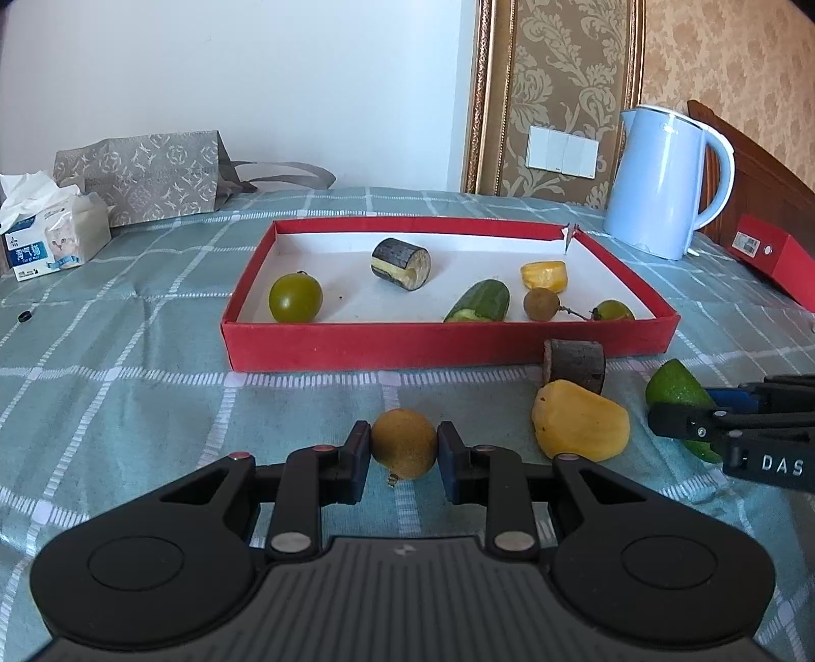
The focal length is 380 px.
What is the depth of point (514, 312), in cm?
28.2
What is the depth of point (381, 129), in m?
0.703
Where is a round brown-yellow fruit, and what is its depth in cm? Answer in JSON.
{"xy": [403, 437], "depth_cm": 13.6}
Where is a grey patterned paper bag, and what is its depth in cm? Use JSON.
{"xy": [159, 175], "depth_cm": 41.3}
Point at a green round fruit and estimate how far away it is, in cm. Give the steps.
Position in the image: (295, 295)
Edges: (268, 297), (323, 297)
Apparent span = 323 − 268 = 55 px
True span ≈ 3.5 cm
Distance from the camera = focal length × true span ÷ apparent span = 380 × 3.5 ÷ 55 = 24.2 cm
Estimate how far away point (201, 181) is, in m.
0.437
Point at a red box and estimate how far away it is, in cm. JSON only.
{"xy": [264, 346], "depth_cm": 19.6}
